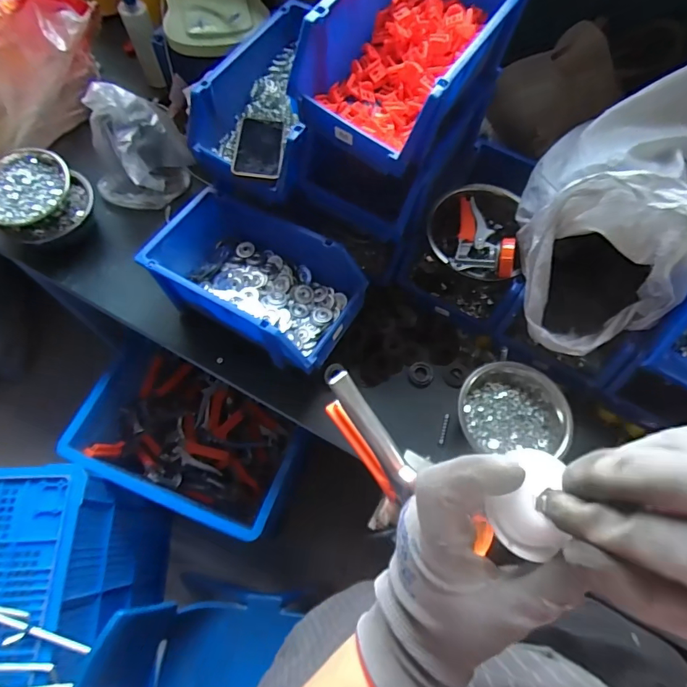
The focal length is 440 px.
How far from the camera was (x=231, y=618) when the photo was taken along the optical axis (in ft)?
2.95

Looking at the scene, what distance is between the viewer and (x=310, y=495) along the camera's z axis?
4.297 ft

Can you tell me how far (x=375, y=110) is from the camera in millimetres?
664

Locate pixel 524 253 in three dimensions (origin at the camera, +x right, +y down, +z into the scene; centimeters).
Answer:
(29.0, -14.4, 70.3)

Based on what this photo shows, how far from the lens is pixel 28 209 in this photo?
80.3 cm

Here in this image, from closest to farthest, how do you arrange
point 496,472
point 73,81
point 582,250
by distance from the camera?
point 496,472 → point 582,250 → point 73,81

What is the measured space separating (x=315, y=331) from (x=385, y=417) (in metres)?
0.21

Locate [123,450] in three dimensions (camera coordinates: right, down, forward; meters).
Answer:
(-0.598, 0.290, 1.191)

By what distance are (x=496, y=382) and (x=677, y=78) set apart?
1.807 ft

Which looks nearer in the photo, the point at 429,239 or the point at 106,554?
the point at 429,239

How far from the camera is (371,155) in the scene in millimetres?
598

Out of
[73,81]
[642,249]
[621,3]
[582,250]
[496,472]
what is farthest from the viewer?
[73,81]

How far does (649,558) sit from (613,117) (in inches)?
30.63

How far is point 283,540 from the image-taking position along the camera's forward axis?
4.302 ft

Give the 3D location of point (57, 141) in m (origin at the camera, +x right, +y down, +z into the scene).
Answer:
(-0.615, -0.433, 0.939)

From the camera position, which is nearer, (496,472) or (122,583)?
(496,472)

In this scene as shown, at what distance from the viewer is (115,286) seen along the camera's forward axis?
908 millimetres

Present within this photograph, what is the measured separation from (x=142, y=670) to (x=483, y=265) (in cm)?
92.5

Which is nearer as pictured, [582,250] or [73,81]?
[582,250]

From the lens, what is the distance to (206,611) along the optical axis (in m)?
0.89

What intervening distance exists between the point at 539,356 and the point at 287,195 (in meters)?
0.52

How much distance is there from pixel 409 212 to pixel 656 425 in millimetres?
552

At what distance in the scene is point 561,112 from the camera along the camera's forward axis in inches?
31.12
